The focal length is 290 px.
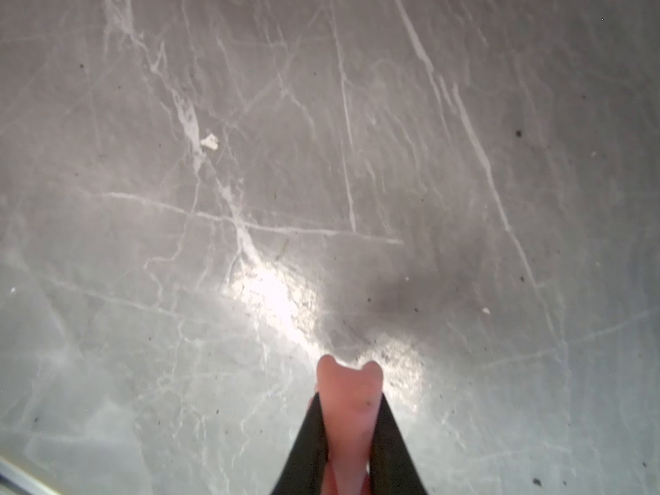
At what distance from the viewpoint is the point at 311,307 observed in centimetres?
13.2

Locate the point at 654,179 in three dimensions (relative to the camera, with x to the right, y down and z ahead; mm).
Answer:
(125, -25, 102)

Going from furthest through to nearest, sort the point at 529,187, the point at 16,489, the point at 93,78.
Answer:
the point at 16,489 → the point at 93,78 → the point at 529,187

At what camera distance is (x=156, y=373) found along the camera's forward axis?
151mm

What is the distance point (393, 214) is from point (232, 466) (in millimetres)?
145

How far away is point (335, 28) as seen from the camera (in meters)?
0.111

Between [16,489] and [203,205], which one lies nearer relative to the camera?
[203,205]

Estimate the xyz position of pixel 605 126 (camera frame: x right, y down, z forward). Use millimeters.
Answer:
(105, -43, 101)

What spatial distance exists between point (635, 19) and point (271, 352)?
189 millimetres

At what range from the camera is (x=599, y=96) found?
0.100 meters

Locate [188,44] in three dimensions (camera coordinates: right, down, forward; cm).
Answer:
(-5.8, -7.8, 12.1)

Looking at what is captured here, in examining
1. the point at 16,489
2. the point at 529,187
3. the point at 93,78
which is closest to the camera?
the point at 529,187

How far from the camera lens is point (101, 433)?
0.535 ft

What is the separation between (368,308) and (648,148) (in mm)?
123

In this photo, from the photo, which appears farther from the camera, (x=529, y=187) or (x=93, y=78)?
(x=93, y=78)

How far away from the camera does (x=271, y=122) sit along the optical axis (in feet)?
0.396

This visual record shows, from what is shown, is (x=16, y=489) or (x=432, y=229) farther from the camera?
(x=16, y=489)

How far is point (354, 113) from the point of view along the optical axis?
115 millimetres

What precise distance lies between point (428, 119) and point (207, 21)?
97 mm

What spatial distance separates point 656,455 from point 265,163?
21.0 centimetres

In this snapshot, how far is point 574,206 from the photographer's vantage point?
10.8cm

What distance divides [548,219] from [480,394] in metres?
0.078

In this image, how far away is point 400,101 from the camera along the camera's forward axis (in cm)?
11.1
